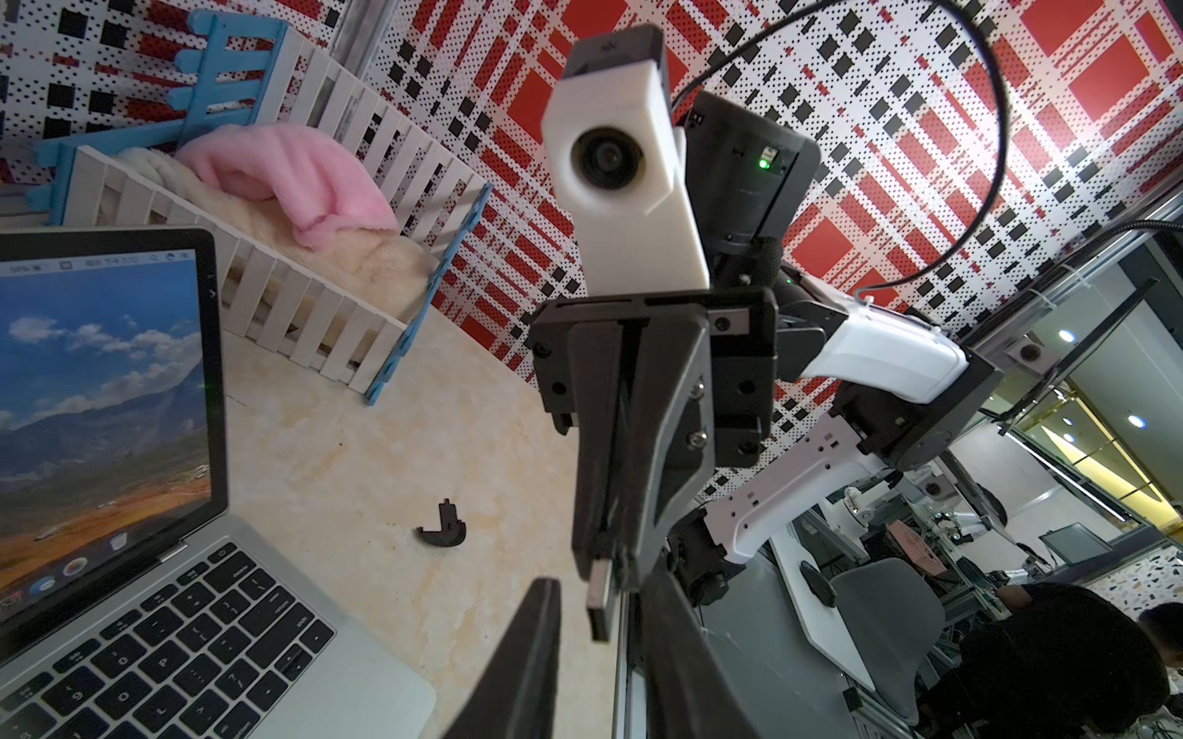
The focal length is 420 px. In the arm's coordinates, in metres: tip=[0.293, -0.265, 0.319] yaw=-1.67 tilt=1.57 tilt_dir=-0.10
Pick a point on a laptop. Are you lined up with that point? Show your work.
Laptop: at (170, 632)
Spot straight below the gripper: (598, 600)
Offset right in the picture: about -0.111 m
Offset up in the picture: about 0.094 m (measured in the arm's xy plane; from this camera angle, the point appears below the landing spot)
Picture right, in the arm's axes = (cos(yaw), sin(yaw)) = (cos(-1.67), sin(-1.67)) = (-0.099, -0.995)
Picture up, in the arm's axes = (-sin(yaw), cos(yaw)) = (0.995, -0.099)
Move = offset right * picture right + offset up * picture up = -0.111 * (-0.099, -0.995) + 0.094 * (0.995, -0.099) = (0.105, 0.101) m
Goal = tip + move = (0.293, -0.265) + (0.105, 0.101) = (0.398, -0.164) m
Distance to move = sqrt(0.105^2 + 0.101^2) = 0.146 m
Lined up (within 0.02 m)? 0.146 >= 0.02, so no
